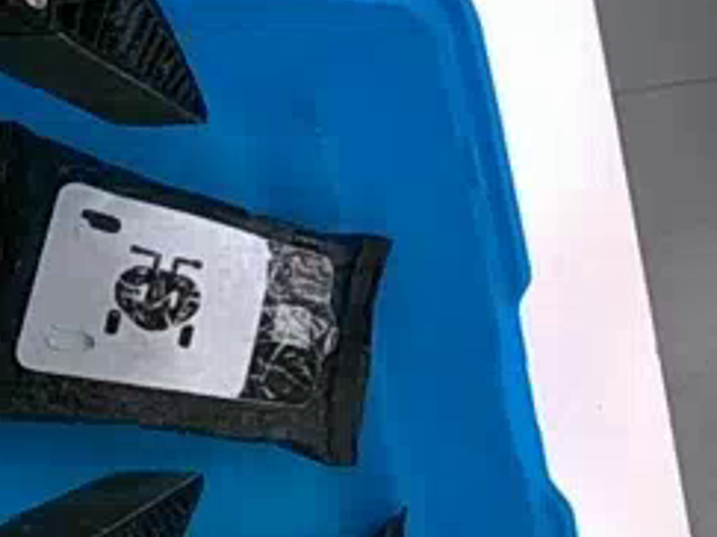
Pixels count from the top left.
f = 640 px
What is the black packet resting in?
The black packet is lying in a blue tray.
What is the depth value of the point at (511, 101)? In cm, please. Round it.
I'd say 34 centimetres.
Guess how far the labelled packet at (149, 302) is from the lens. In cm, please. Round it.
Estimated at 21 centimetres.
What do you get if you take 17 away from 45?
28
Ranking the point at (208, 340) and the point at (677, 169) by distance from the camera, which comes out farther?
That would be the point at (677, 169).
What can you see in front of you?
I see a black packet with a pale label and a clear window lying in a blue tray on a white surface, with my dark gripper fingers at the left edge.
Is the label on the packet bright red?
No, it's white or pale grey.
